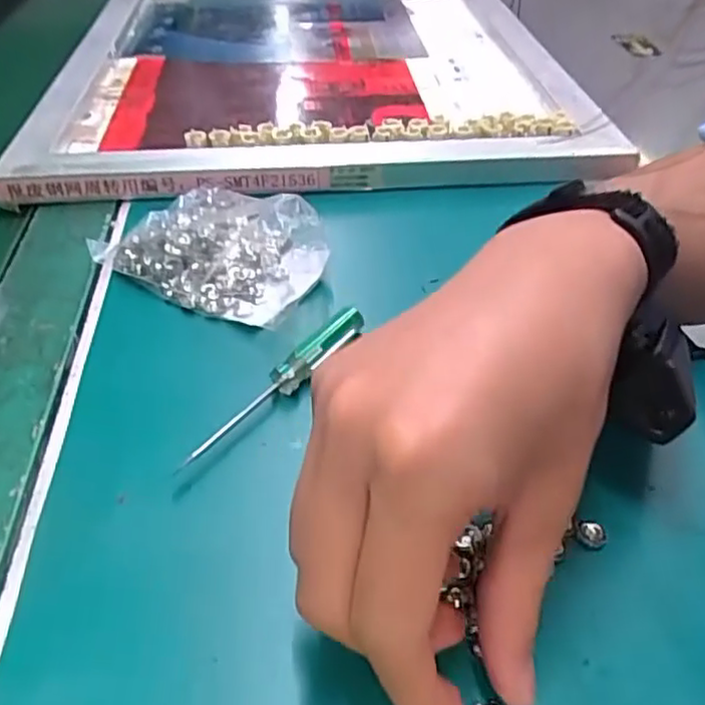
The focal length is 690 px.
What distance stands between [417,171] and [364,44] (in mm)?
263

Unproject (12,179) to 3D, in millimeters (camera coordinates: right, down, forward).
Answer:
(-205, -105, 415)

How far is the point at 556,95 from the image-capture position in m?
0.521

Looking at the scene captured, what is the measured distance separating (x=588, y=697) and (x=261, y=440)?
0.151 m

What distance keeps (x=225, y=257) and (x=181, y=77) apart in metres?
0.286

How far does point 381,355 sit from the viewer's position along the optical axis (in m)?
0.199

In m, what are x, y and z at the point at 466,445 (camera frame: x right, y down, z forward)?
(0.029, 0.023, 0.173)

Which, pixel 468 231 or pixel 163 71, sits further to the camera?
pixel 163 71

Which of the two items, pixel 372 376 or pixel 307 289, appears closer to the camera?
pixel 372 376

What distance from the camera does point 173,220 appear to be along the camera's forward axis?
1.274 ft

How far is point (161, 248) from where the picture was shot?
1.213 ft

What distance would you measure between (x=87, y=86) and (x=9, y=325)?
10.79 inches

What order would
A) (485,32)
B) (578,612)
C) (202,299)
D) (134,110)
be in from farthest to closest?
1. (485,32)
2. (134,110)
3. (202,299)
4. (578,612)

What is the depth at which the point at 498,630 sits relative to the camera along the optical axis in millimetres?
203

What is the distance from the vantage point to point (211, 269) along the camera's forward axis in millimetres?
368

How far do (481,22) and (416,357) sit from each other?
604mm

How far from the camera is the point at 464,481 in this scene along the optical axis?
6.84 inches

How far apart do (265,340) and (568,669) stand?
190mm

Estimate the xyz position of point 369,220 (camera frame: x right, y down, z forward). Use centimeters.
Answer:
(1.1, -8.7, 44.5)

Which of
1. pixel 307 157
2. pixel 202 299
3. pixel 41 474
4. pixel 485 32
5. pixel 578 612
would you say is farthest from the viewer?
pixel 485 32

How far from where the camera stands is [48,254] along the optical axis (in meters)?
0.391

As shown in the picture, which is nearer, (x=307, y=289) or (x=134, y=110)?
(x=307, y=289)

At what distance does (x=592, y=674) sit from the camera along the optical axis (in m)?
0.223
